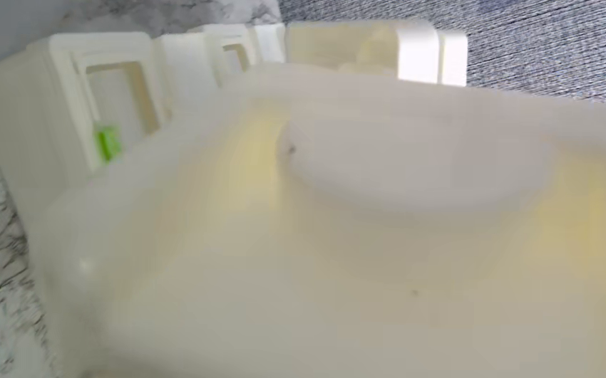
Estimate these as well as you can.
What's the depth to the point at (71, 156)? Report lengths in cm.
About 28.3 centimetres
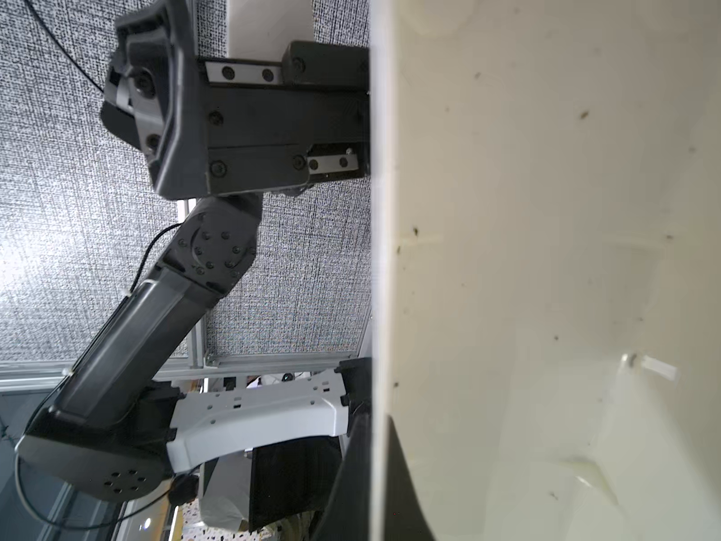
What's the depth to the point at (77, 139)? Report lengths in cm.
About 50.8 centimetres
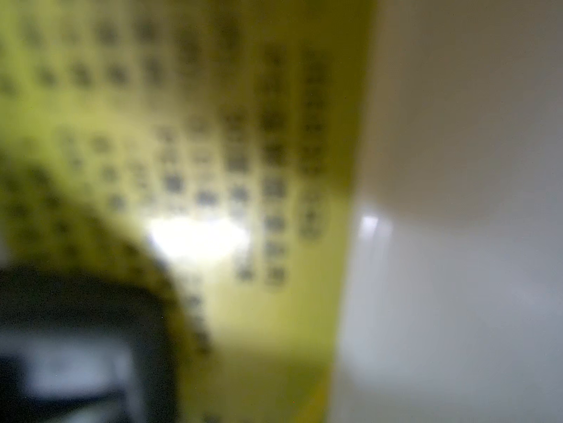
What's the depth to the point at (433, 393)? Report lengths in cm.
About 7.4 centimetres
